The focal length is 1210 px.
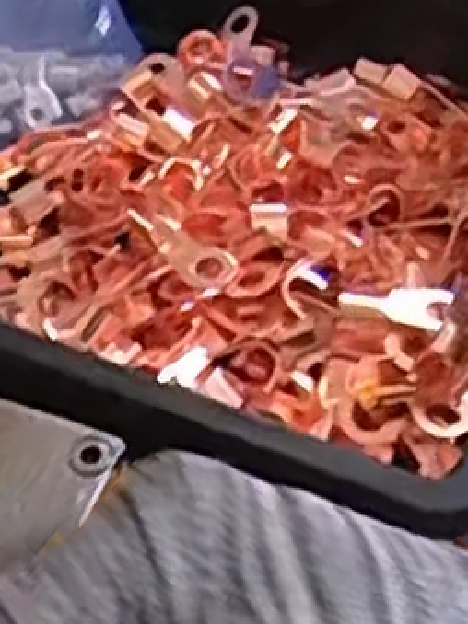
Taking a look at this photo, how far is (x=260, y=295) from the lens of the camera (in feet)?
1.328

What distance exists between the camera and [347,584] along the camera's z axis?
0.196 meters

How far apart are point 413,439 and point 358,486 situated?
60mm

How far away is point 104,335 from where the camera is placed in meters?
0.405

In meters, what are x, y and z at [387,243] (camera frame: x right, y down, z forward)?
(0.053, -0.024, 0.423)

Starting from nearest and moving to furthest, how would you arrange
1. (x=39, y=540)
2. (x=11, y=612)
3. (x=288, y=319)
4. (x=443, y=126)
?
(x=11, y=612) → (x=39, y=540) → (x=288, y=319) → (x=443, y=126)

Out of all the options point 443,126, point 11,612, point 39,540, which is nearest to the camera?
point 11,612

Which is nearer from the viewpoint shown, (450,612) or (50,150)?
(450,612)

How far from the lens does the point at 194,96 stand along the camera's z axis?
1.627 ft

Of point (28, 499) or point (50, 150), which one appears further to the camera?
point (50, 150)

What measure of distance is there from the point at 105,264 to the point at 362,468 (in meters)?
0.147

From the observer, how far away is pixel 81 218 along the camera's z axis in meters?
0.456

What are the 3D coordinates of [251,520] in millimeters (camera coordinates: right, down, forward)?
(3, 34, 203)

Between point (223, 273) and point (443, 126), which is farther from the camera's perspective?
point (443, 126)

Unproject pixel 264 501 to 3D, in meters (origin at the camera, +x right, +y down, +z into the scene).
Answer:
(0.005, 0.031, 0.206)

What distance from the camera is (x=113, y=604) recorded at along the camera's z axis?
0.647 ft

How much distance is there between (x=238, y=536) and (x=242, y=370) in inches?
8.00

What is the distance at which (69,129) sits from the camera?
49.6 cm

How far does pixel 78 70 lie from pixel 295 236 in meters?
0.150

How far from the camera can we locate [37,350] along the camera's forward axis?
35.5 cm

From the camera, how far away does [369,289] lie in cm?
40.5

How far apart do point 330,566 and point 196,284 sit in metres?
0.217

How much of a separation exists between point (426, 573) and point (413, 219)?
257 millimetres
